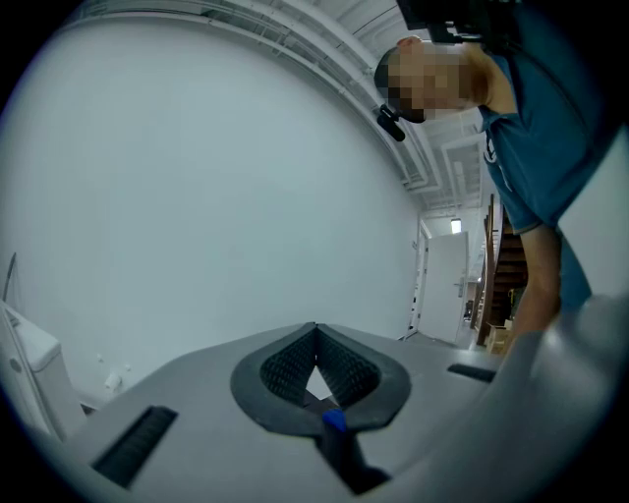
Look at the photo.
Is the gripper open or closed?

Mostly closed, tips together

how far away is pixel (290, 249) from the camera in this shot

From where the picture was taken, pixel (290, 249) is about 78.4 cm away.

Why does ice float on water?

Ice floats because it is less dense than liquid water.

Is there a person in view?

Yes, a person is visible on the right side.

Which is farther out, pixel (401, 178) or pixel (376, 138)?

For pixel (401, 178) versus pixel (376, 138), the deeper object is pixel (401, 178).

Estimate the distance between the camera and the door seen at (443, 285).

From the lens, the door seen at (443, 285) is about 208.6 cm away.

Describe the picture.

A fisheye view shows a black gripper in front of a large white wall, with a person in a blue shirt leaning in at the right and a white door in the background.

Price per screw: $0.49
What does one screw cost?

$0.49

